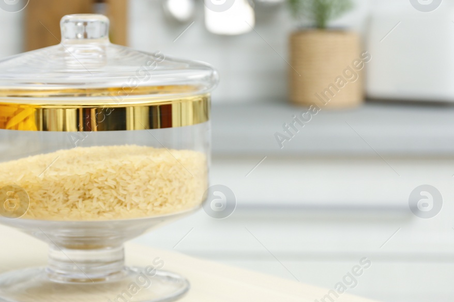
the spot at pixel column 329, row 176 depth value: 1.91 m
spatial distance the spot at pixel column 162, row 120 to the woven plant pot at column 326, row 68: 1.44 m
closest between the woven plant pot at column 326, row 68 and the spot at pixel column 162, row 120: The spot at pixel column 162, row 120
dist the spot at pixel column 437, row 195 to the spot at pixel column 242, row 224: 0.28 m
